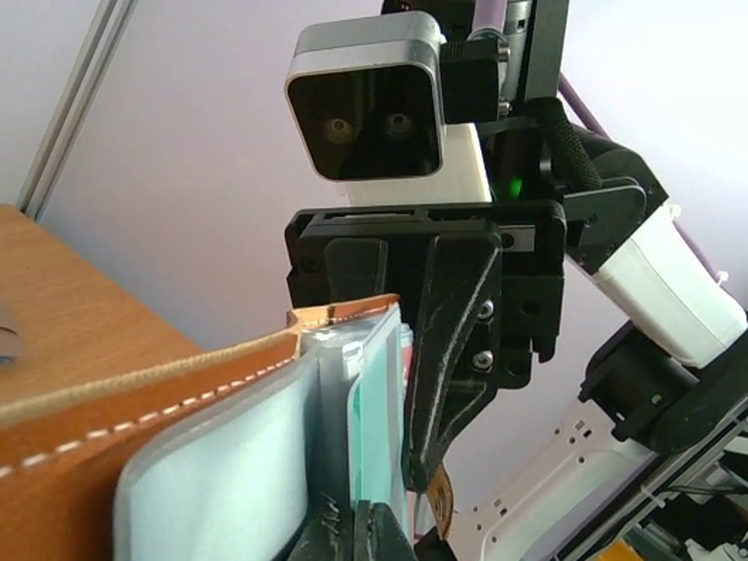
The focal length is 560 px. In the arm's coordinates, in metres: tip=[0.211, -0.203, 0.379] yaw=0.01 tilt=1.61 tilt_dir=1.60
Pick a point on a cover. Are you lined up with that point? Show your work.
Cover: at (29, 496)
Spot straight below the gripper: (352, 532)
Error right in the picture ≈ -0.043 m
Error up in the picture ≈ -0.035 m (measured parallel to the ground, though from here the point appears above the landing spot)
Picture right, in the arm's axes = (cos(yaw), sin(yaw)) = (cos(0.01), sin(0.01)) = (1.000, 0.010)
Picture up, in the arm's axes = (-sin(yaw), cos(yaw)) = (-0.010, 1.000)
Move = error right × picture right + error up × picture up = -0.043 × (1.000, 0.010) + (-0.035) × (-0.010, 1.000) = (-0.043, -0.035) m
Target = tip + move = (0.211, -0.203) + (-0.043, -0.035) = (0.168, -0.238) m
Distance to move = √((-0.043)² + (-0.035)²) = 0.055 m
Lined up (within 0.02 m)? 0.055 ≥ 0.02, so no
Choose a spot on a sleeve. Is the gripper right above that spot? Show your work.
Sleeve: at (204, 496)
Spot straight below the gripper: (352, 532)
Error right in the picture ≈ -0.028 m
Error up in the picture ≈ -0.021 m (measured parallel to the ground, though from here the point appears above the landing spot)
Picture right, in the arm's axes = (cos(yaw), sin(yaw)) = (cos(0.01), sin(0.01)) = (1.000, 0.010)
Picture up, in the arm's axes = (-sin(yaw), cos(yaw)) = (-0.010, 1.000)
Move = error right × picture right + error up × picture up = -0.028 × (1.000, 0.010) + (-0.021) × (-0.010, 1.000) = (-0.028, -0.021) m
Target = tip + move = (0.211, -0.203) + (-0.028, -0.021) = (0.183, -0.224) m
Distance to move = √((-0.028)² + (-0.021)²) = 0.035 m
Lined up (within 0.02 m)? 0.035 ≥ 0.02, so no
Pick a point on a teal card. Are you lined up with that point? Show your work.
Teal card: at (380, 411)
Spot straight below the gripper: (352, 532)
Error right in the picture ≈ 0.000 m
Error up in the picture ≈ 0.026 m
Picture right, in the arm's axes = (cos(yaw), sin(yaw)) = (cos(0.01), sin(0.01)) = (1.000, 0.010)
Picture up, in the arm's axes = (-sin(yaw), cos(yaw)) = (-0.010, 1.000)
Move = error right × picture right + error up × picture up = 0.000 × (1.000, 0.010) + 0.026 × (-0.010, 1.000) = (0.000, 0.026) m
Target = tip + move = (0.211, -0.203) + (0.000, 0.026) = (0.211, -0.177) m
Distance to move = √(0.000² + 0.026²) = 0.026 m
Lined up (within 0.02 m)? 0.026 ≥ 0.02, so no
